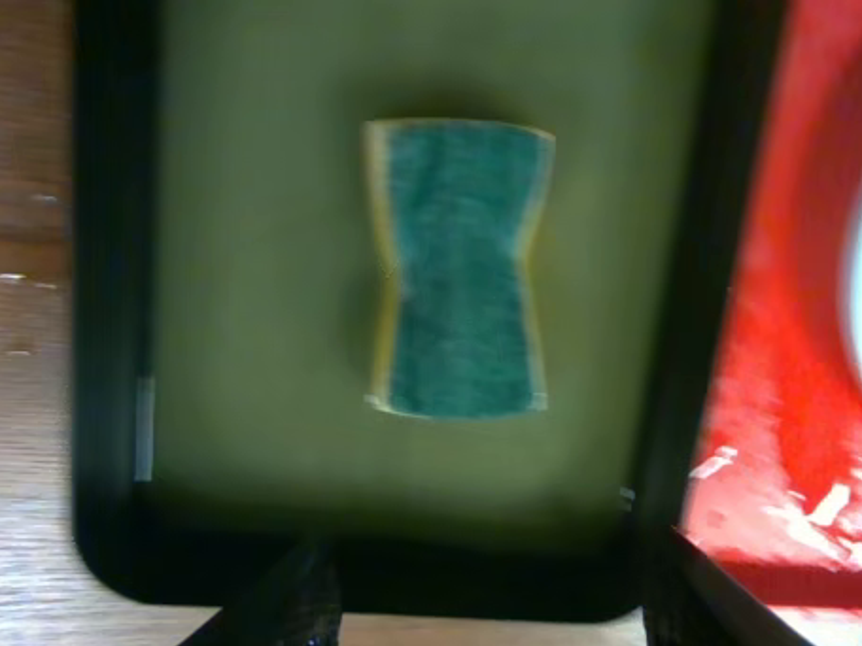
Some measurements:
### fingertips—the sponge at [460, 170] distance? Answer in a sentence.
Distance is 0.121 meters.

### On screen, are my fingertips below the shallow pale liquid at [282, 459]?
Yes.

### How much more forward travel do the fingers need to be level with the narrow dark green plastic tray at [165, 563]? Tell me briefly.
0.084 meters forward.

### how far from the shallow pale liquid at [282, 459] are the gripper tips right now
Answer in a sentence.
The fingertips are 0.147 meters from the shallow pale liquid.

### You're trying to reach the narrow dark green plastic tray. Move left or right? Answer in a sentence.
The answer is left.

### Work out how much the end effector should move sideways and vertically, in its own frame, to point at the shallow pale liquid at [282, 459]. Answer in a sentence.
To center the shallow pale liquid at [282, 459] on the tool axis, the gripper moves 0.077 meters left and 0.063 meters down.

